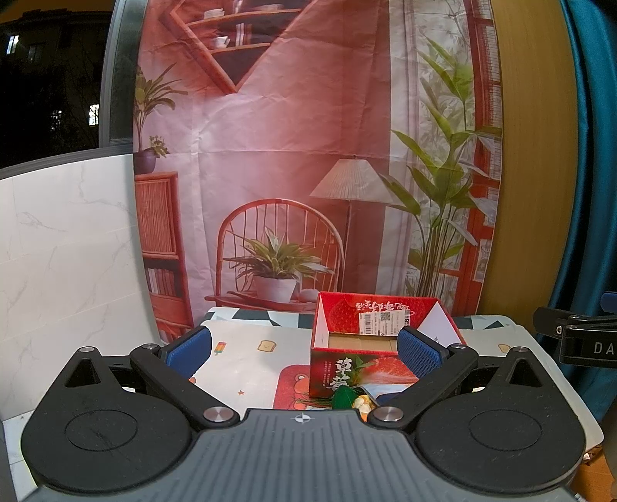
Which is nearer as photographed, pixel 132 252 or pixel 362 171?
pixel 362 171

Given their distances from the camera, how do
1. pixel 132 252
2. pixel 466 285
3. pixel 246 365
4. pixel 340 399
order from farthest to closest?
pixel 132 252 → pixel 466 285 → pixel 246 365 → pixel 340 399

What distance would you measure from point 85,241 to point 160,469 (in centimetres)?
125.9

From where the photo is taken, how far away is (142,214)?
94.5cm

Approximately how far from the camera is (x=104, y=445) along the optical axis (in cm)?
4.0

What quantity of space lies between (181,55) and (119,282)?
96.5 centimetres

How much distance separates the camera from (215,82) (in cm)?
76.8

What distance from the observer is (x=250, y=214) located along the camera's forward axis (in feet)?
2.95

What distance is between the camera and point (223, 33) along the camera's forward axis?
70.0 centimetres

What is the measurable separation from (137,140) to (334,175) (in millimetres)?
719

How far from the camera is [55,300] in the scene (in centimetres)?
85.6

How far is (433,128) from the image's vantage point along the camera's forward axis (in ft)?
2.44

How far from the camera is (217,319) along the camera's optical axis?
2.642 ft

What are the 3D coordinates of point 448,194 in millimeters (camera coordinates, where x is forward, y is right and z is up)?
(808, 462, 208)

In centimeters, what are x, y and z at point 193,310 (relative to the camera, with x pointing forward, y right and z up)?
(104.3, -41.8, -19.0)

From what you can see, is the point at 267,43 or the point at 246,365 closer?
the point at 246,365

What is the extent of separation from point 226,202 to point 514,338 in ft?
3.32
